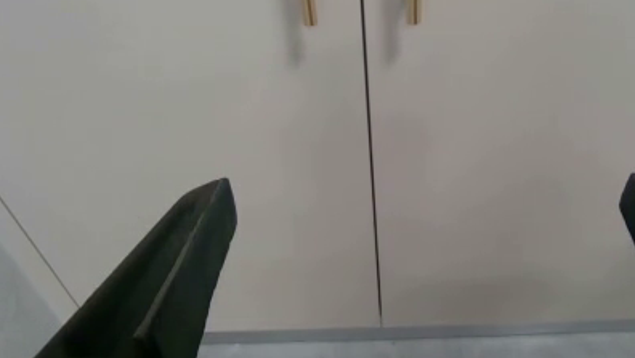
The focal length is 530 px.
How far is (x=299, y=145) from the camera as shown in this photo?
18.87 inches

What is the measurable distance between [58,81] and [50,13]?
5.8 centimetres

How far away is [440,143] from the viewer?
46.3 centimetres

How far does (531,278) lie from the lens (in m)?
0.57

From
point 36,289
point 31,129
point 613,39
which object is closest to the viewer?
point 613,39

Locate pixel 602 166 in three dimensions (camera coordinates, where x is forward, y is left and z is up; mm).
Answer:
(466, -269, 13)

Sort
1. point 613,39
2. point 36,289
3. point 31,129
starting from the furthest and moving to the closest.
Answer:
point 36,289
point 31,129
point 613,39

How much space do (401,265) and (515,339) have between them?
27.9 cm

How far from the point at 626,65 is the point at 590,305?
1.095 feet

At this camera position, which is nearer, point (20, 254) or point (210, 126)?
point (210, 126)

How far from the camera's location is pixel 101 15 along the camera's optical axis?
0.42m

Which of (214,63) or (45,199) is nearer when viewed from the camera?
(214,63)

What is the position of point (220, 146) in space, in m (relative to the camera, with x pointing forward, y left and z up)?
(0.490, 0.084, 0.028)

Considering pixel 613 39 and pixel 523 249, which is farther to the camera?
pixel 523 249

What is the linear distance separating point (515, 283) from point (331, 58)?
0.34m

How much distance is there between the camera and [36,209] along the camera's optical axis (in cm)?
56.5

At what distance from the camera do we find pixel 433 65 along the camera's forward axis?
41.6 cm

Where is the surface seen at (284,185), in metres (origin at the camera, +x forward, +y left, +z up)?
(0.512, 0.029, -0.007)

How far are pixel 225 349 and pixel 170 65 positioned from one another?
18.34 inches

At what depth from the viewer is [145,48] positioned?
1.434ft

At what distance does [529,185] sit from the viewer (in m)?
0.49

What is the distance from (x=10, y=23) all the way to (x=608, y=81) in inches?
18.50

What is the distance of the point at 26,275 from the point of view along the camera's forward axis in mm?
624
